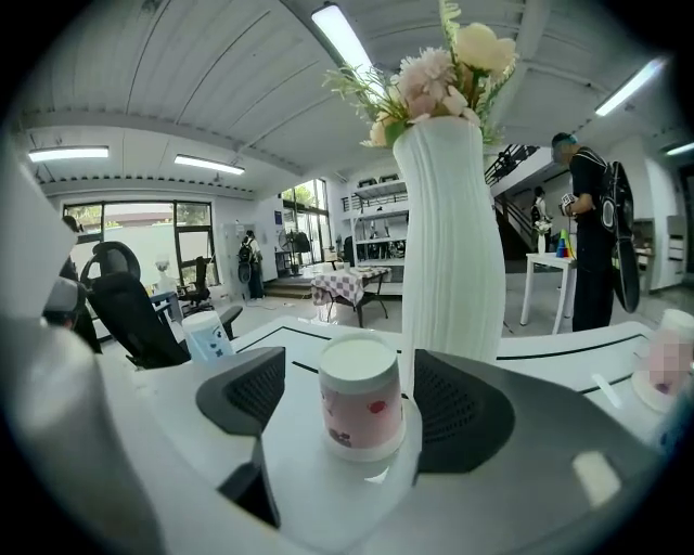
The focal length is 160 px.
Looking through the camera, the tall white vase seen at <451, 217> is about 0.10 m away.
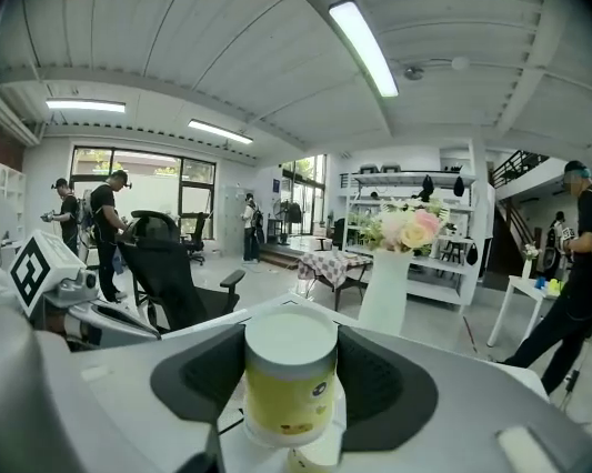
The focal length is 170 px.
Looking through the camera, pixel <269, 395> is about 0.07 m away.
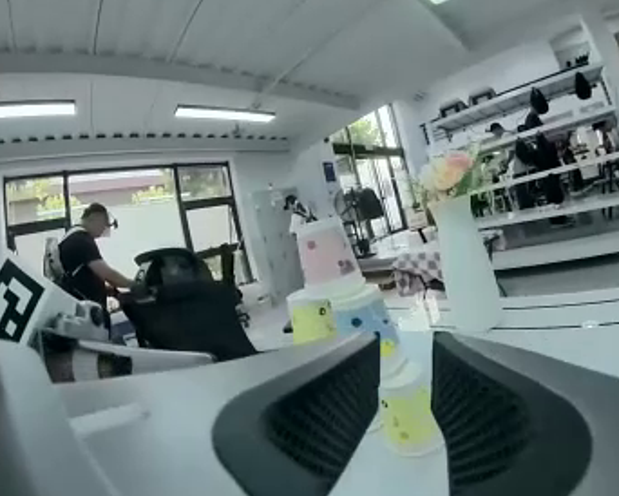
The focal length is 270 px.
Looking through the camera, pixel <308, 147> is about 5.08 m away.
